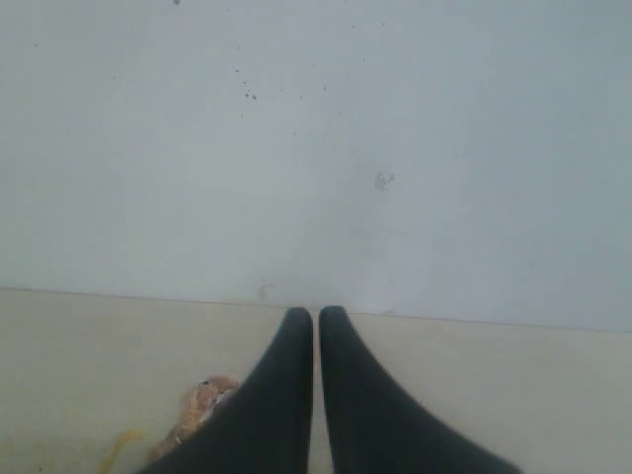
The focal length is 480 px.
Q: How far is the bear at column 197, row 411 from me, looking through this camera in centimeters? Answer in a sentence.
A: From the lens, the bear at column 197, row 411 is about 43.1 centimeters away.
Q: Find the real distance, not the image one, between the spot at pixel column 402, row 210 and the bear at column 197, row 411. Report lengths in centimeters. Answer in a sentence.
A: The distance separating the spot at pixel column 402, row 210 and the bear at column 197, row 411 is roughly 40.4 centimeters.
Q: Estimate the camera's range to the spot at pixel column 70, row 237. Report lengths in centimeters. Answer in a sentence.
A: Along the camera's viewing axis, the spot at pixel column 70, row 237 is 64.6 centimeters out.
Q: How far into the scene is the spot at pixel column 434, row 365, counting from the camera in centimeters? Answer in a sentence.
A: Looking through the camera, the spot at pixel column 434, row 365 is about 70.4 centimeters away.
